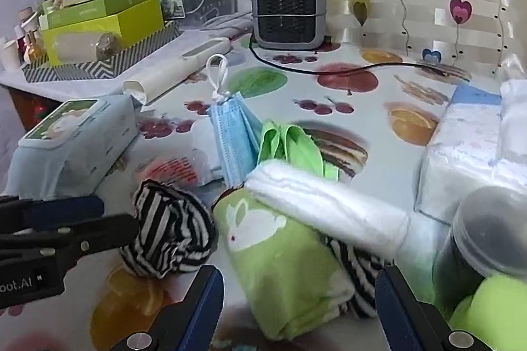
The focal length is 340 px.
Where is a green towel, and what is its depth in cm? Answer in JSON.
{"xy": [296, 287], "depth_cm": 18.7}
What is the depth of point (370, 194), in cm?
27.9
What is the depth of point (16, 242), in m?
0.12
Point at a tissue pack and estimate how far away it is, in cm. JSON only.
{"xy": [68, 154], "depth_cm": 24.5}
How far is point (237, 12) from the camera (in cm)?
78.5
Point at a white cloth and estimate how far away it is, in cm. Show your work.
Pixel: (370, 225)
Edge pixels: (250, 172), (403, 239)
Apparent size = √((403 − 250)² + (239 − 172)²) = 167 px
Actual size ≈ 9.9 cm
Distance from the camera = focal length × actual size / apparent size = 340 × 9.9 / 167 = 20.2 cm
